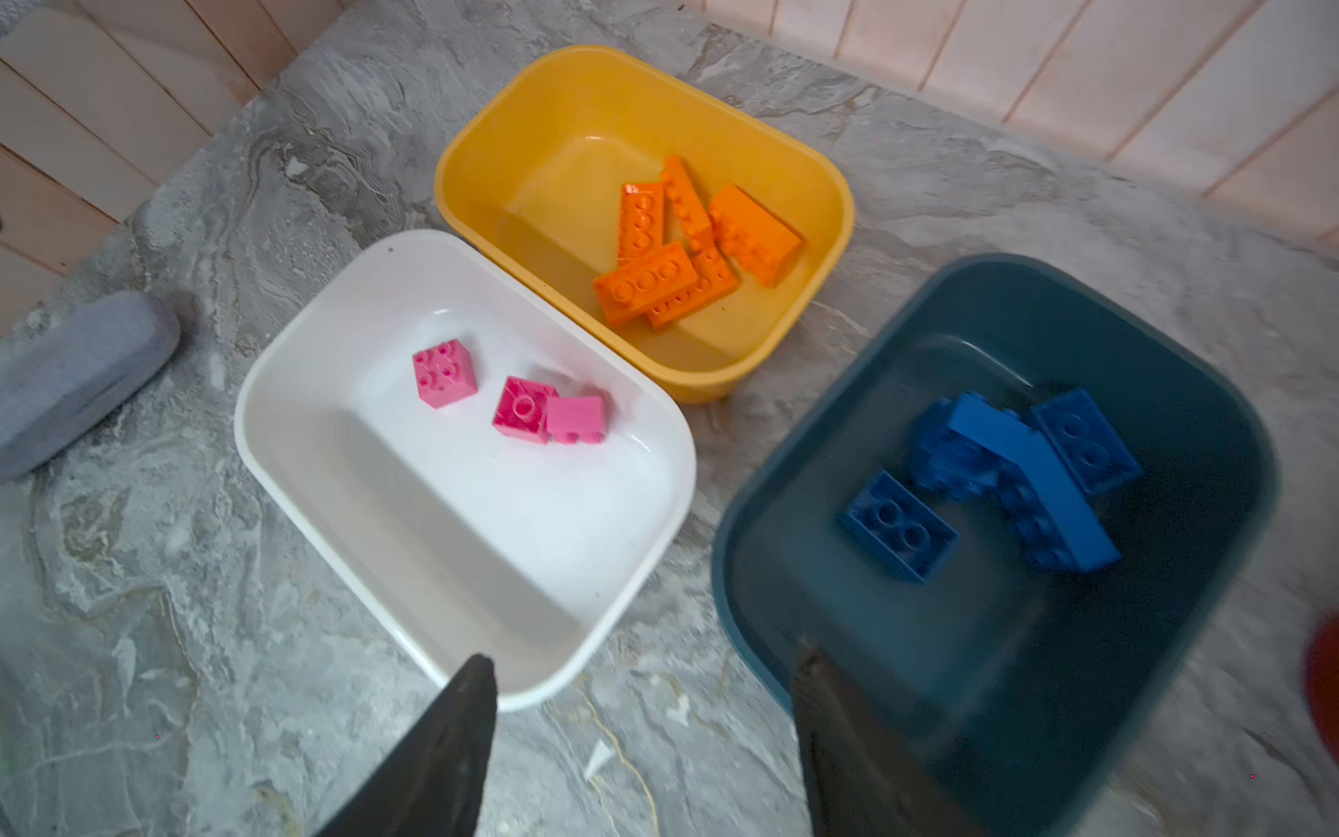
(1) What's the minimum gripper opening that fits around the pink studded plastic brick at x=443, y=367 in mm? Roughly is fine. Leave out the unit.
Solution: 35
(2) Order the pink lego at x=518, y=420 and the yellow tub by distance to the camera: which is closest?
Solution: pink lego
